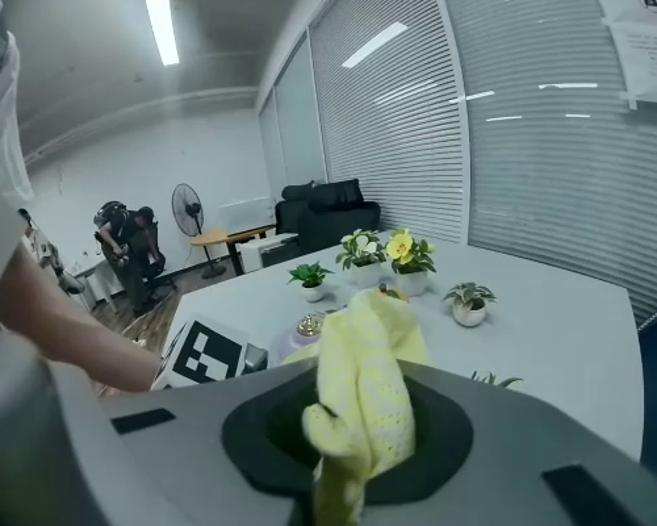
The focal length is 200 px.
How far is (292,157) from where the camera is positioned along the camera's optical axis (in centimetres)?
205.6

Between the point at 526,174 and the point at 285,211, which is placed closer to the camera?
the point at 526,174

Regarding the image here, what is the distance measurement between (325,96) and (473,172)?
122.5cm

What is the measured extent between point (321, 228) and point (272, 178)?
2404 mm

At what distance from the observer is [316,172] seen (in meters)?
1.666

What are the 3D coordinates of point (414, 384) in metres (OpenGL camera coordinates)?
(0.034, -0.050, -0.069)

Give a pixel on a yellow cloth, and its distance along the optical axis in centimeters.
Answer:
(362, 403), 7.0 centimeters

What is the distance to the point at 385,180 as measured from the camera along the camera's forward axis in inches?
38.67

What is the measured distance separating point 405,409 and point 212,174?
150.51 inches

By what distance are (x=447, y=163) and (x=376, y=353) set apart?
0.835 metres

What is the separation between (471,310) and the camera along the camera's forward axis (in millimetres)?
292

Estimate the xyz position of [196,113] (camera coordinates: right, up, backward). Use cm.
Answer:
(-224.8, 241.1, -251.3)

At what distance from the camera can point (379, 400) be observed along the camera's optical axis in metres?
0.066

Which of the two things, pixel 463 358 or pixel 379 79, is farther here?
pixel 379 79

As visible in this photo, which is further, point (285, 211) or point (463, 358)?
point (285, 211)

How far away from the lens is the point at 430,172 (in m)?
0.728

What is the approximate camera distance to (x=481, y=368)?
0.231 metres

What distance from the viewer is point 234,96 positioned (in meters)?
2.553
